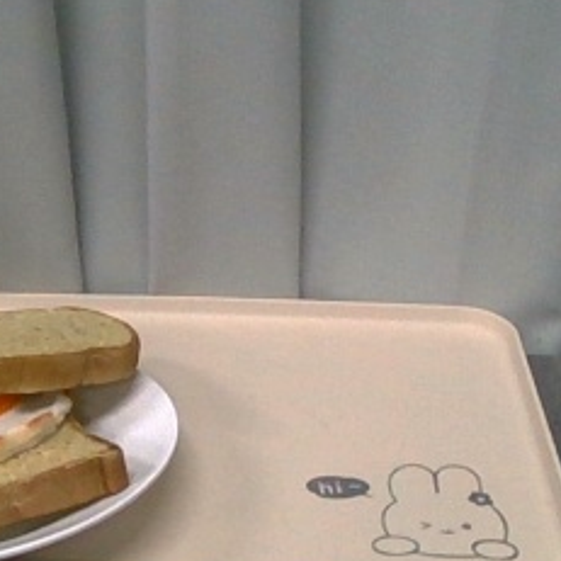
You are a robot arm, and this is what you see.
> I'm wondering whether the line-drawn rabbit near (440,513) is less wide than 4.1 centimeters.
No.
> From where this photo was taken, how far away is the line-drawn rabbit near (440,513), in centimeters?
~48.3 centimeters.
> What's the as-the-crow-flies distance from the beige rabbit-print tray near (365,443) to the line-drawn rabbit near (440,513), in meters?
~0.068 meters.
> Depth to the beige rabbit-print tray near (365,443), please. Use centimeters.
~53.5 centimeters.
